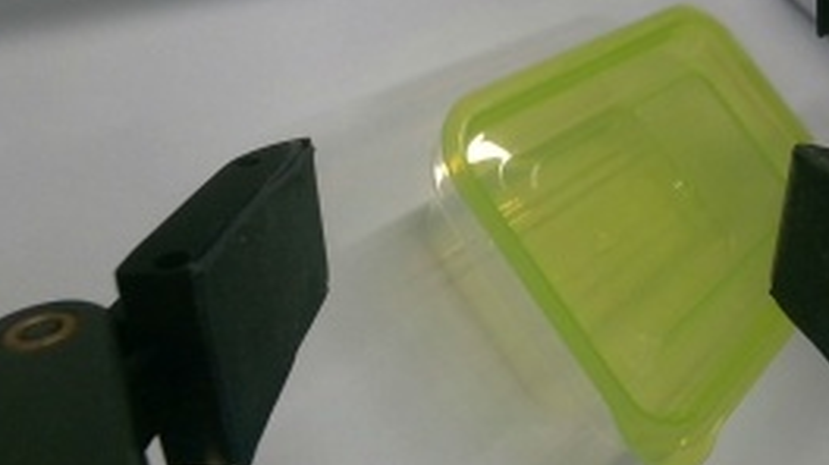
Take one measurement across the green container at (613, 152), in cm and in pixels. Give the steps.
Real size ≈ 10.9 cm
Opposite edges: (550, 62), (770, 360)
Apparent size = √((770 − 550)² + (360 − 62)²) = 370 px
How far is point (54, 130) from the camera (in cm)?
17.8
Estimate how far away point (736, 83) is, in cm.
26.4
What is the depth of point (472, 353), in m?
0.208
